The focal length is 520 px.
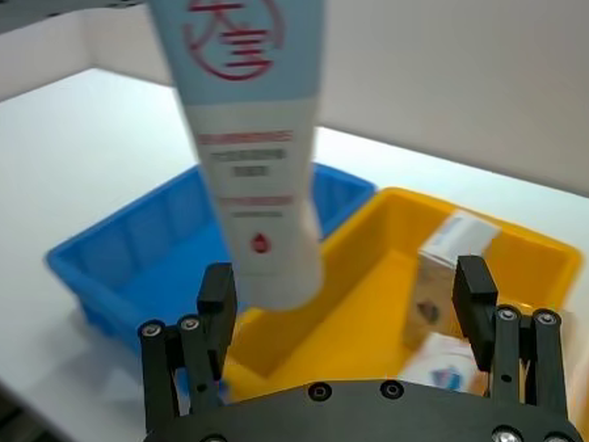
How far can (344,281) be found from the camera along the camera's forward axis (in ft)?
1.459

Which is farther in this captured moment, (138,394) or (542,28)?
(542,28)

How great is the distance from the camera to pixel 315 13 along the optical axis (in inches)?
7.38

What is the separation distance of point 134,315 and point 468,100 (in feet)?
1.415

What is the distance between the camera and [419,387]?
0.392ft

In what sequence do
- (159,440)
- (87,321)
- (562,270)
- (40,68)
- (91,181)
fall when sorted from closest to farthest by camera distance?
(159,440), (562,270), (87,321), (91,181), (40,68)

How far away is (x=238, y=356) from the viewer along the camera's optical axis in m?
0.350

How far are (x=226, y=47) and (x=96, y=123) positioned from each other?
25.82 inches

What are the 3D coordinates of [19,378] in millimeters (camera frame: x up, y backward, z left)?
(-126, -424, 219)

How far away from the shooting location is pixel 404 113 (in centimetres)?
64.1

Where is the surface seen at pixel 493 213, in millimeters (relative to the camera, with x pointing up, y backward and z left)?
(9, -548, -217)

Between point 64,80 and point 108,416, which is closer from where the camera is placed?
point 108,416

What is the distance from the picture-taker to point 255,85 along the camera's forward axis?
7.83 inches

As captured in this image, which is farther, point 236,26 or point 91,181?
point 91,181

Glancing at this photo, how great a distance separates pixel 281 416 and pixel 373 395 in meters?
0.022

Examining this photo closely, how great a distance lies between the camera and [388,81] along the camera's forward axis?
629 millimetres

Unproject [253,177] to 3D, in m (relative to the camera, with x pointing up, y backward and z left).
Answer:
(0.019, -0.222, 0.017)

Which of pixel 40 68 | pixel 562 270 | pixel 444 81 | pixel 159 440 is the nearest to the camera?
pixel 159 440

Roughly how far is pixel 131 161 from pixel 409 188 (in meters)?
0.362

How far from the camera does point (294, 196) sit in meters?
0.228

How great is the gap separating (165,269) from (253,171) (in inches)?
12.43

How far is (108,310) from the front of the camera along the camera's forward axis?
1.258 feet

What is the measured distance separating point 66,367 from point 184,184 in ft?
0.636
